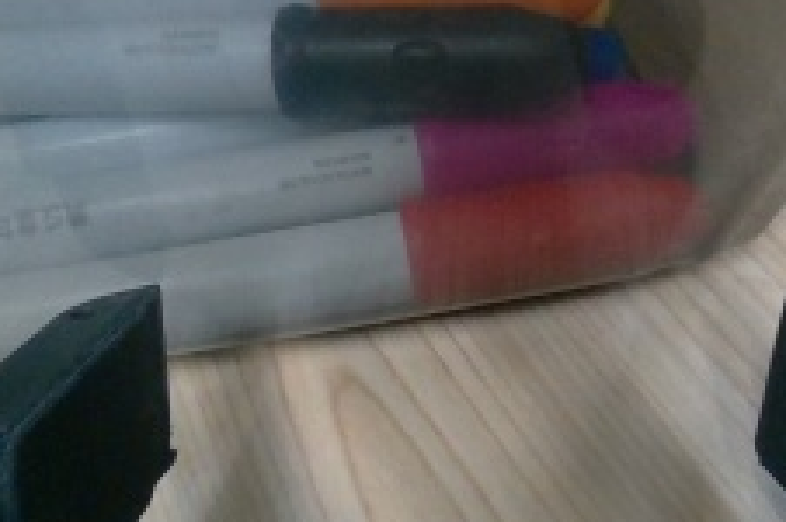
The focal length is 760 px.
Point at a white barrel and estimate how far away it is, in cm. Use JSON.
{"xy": [342, 175], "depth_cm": 11.4}
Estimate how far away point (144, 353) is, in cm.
8.5
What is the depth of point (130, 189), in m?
0.111
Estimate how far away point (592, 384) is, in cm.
12.0
